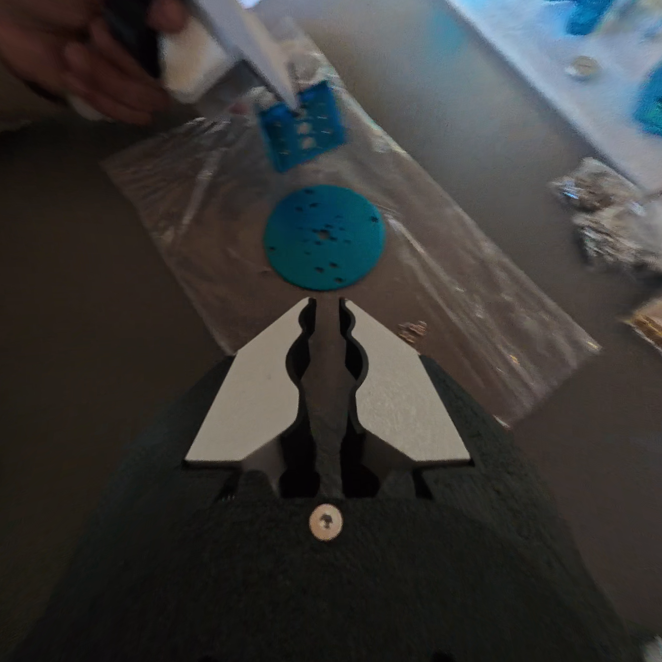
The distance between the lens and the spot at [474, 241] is 180 millimeters.
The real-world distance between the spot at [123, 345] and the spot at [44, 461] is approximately 73 millimeters.
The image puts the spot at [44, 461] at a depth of 155 millimeters.
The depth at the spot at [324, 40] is 237 millimeters.
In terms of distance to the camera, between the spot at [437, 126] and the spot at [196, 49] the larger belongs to the spot at [437, 126].
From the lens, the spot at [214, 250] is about 187 millimeters away.
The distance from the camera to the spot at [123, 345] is 171 millimeters.
